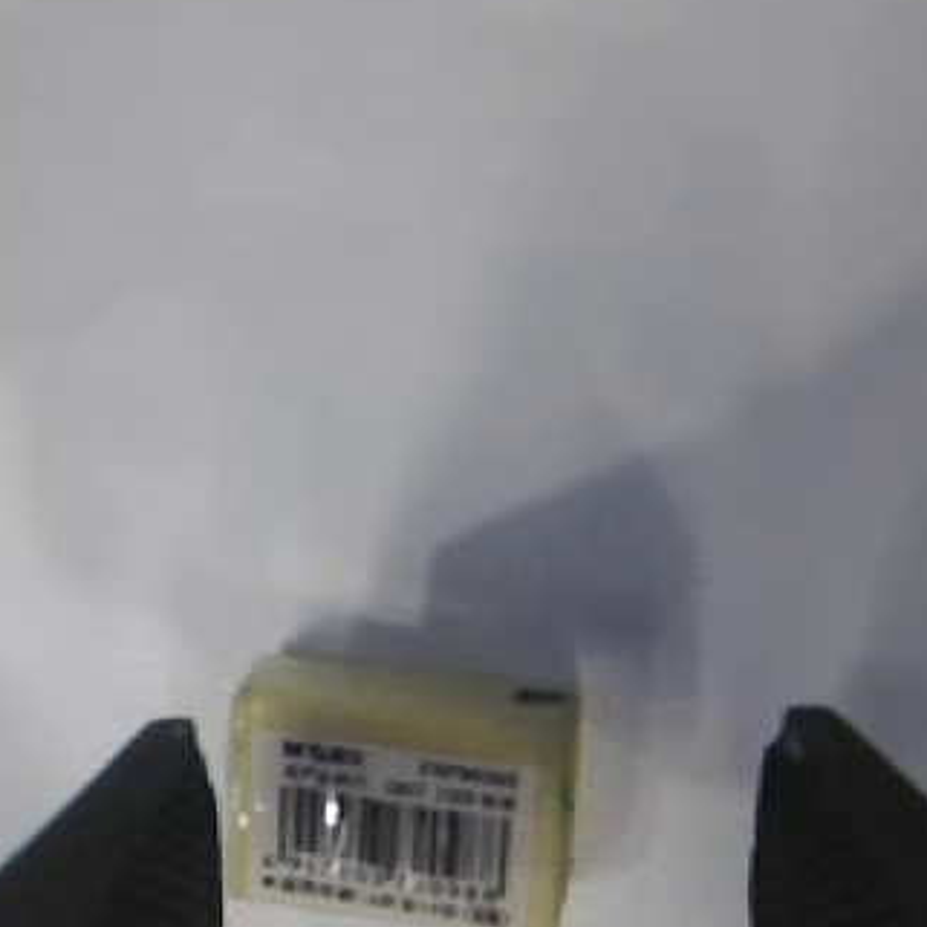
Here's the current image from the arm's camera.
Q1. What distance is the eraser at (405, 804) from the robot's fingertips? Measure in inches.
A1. I'd put it at 0.6 in.

